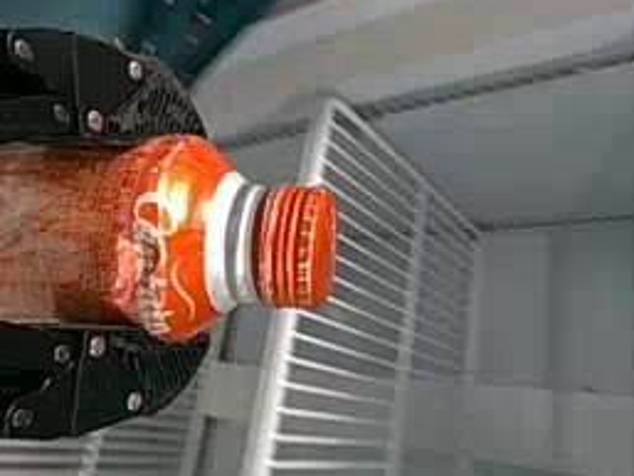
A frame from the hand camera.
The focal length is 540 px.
Measure the width of the orange cap from the image. Answer in centimetres. No need to be exact. Digits only.
Answer: 2
Give me the longest visible dimension of the orange cap. Answer in centimetres. No need to be exact. Digits only.
Answer: 3
How far does the camera sit from the orange cap, in centimetres? No need to be exact. Digits only.
Answer: 15
